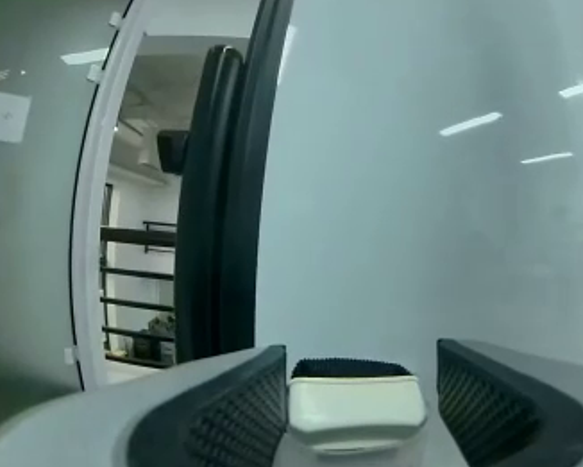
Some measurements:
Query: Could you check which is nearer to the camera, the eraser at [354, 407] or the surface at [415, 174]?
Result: The eraser at [354, 407]
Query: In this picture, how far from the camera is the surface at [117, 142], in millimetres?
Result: 3969 mm
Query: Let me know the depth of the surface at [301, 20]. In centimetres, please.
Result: 14.2 cm
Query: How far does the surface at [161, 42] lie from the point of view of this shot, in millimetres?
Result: 1419 mm
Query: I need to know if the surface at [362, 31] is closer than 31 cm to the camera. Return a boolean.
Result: True
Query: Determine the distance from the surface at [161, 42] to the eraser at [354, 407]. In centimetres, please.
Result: 199.2 cm
